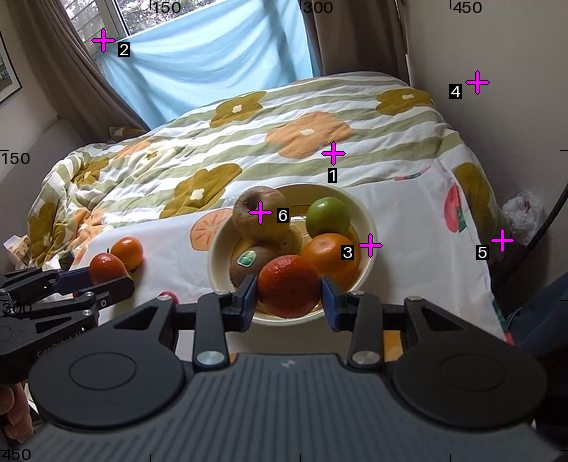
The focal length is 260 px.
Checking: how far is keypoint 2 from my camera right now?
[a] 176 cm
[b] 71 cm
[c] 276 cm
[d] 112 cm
[d]
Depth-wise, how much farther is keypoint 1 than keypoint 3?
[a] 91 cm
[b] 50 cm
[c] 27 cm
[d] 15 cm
[b]
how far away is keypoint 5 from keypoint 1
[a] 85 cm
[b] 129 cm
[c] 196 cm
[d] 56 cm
[d]
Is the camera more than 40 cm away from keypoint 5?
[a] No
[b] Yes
[b]
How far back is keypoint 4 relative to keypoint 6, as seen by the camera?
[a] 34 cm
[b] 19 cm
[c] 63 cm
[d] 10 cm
[a]
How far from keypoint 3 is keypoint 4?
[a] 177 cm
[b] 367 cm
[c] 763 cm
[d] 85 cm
[d]
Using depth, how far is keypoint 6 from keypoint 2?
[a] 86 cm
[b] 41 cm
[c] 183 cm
[c]
